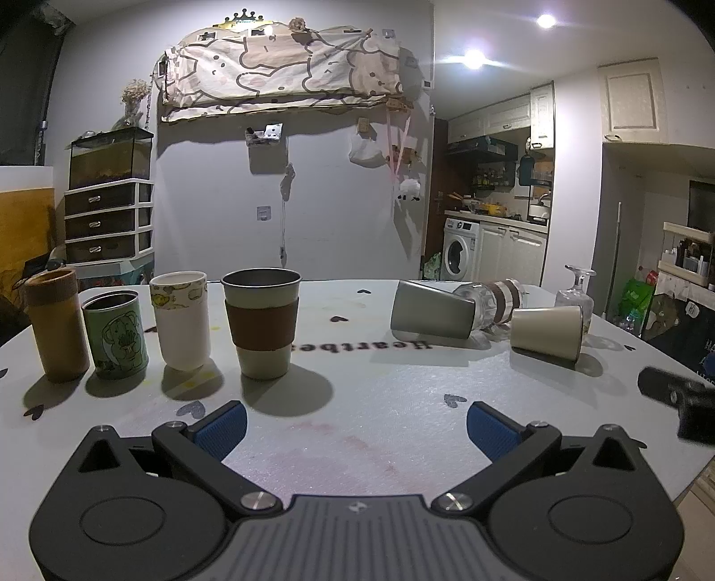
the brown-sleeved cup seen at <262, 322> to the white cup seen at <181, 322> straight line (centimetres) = 8.7
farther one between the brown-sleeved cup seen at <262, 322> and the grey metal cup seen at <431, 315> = grey metal cup
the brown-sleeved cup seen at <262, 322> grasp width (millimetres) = 67
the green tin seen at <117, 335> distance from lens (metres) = 0.281
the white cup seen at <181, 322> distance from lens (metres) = 0.298
